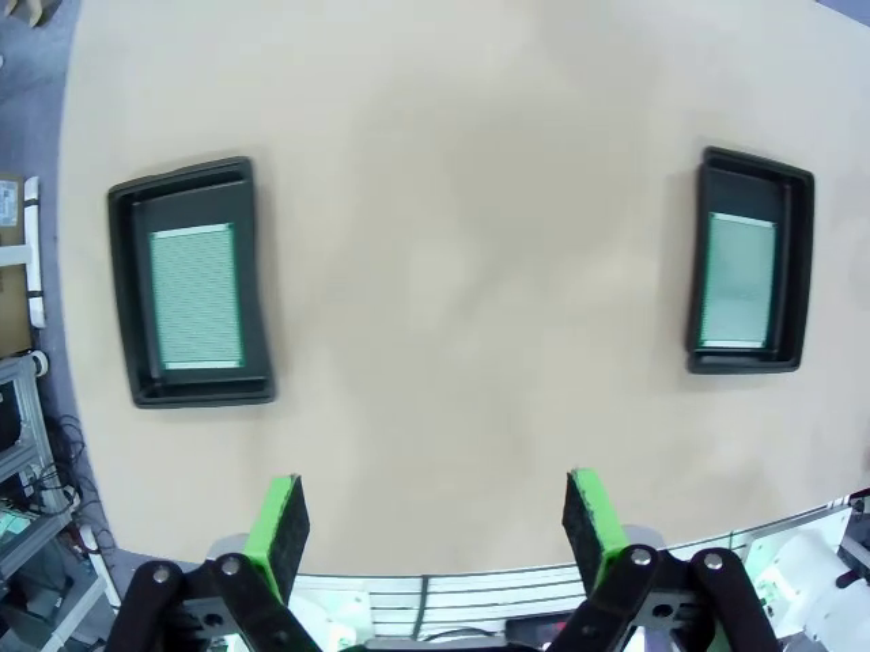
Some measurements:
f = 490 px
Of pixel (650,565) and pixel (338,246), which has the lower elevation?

Pixel (338,246)

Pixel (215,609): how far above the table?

0.307 m

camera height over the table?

0.384 m

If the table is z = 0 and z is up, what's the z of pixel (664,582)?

0.309 m

